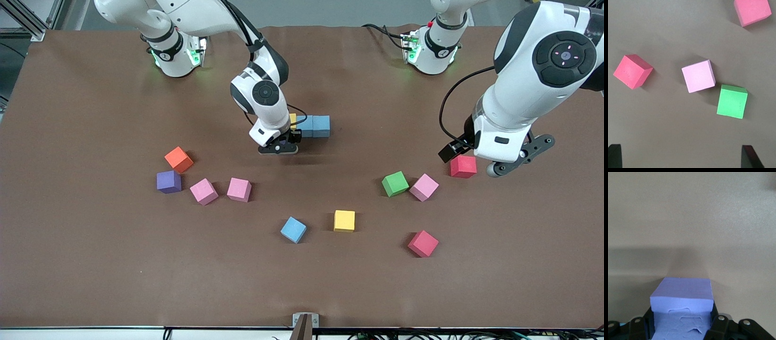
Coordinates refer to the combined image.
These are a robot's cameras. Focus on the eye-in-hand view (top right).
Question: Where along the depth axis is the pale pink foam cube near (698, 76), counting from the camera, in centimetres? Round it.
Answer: About 46 centimeters

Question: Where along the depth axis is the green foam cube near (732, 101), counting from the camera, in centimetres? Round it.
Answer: About 46 centimeters

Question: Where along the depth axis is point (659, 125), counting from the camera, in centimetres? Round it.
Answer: About 57 centimeters

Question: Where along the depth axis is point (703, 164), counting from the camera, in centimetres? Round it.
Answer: About 57 centimeters

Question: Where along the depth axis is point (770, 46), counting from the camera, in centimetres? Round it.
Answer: About 48 centimeters

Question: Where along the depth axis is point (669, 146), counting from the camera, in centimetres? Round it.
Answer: About 58 centimeters

